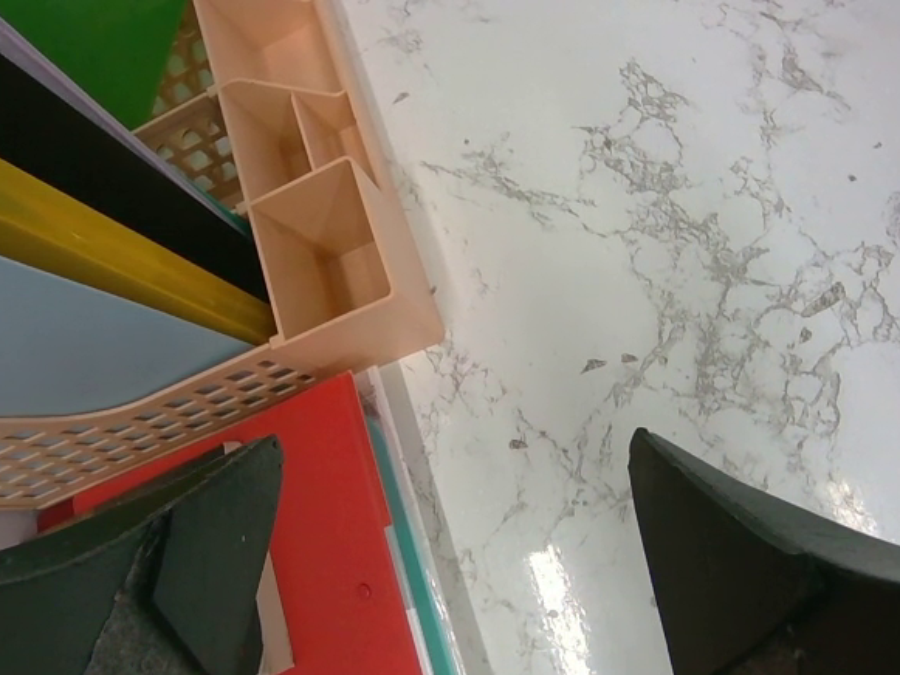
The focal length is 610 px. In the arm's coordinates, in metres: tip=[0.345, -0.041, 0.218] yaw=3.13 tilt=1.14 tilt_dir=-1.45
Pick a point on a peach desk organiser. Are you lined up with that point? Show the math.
Peach desk organiser: pixel (349, 290)
Spot straight below the gripper: (560, 489)
Gap right in the image ≈ -0.127 m
Gap up in the image ≈ 0.129 m
Image right, in the arm's axes = (cos(yaw), sin(yaw)) = (cos(3.13), sin(3.13)) = (-1.000, 0.012)
Image up, in the arm's axes = (-sin(yaw), cos(yaw)) = (-0.012, -1.000)
Move = gap right * image right + gap up * image up = -0.127 * (-1.000, 0.012) + 0.129 * (-0.012, -1.000) = (0.125, -0.131) m
Target = tip + move = (0.345, -0.041) + (0.125, -0.131) = (0.470, -0.172) m
Length of the move = sqrt(0.125^2 + (-0.131)^2) = 0.181 m
Lined up (within 0.02 m)? 0.181 >= 0.02, so no
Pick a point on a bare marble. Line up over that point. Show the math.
Bare marble: pixel (676, 202)
Spot straight below the gripper: (560, 489)
Gap right in the image ≈ 0.076 m
Gap up in the image ≈ 0.163 m
Image right, in the arm's axes = (cos(yaw), sin(yaw)) = (cos(3.13), sin(3.13)) = (-1.000, 0.012)
Image up, in the arm's axes = (-sin(yaw), cos(yaw)) = (-0.012, -1.000)
Move = gap right * image right + gap up * image up = 0.076 * (-1.000, 0.012) + 0.163 * (-0.012, -1.000) = (-0.078, -0.162) m
Target = tip + move = (0.345, -0.041) + (-0.078, -0.162) = (0.267, -0.203) m
Length of the move = sqrt((-0.078)^2 + (-0.162)^2) = 0.180 m
Lined up before the move (within 0.02 m)? 0.180 >= 0.02, so no
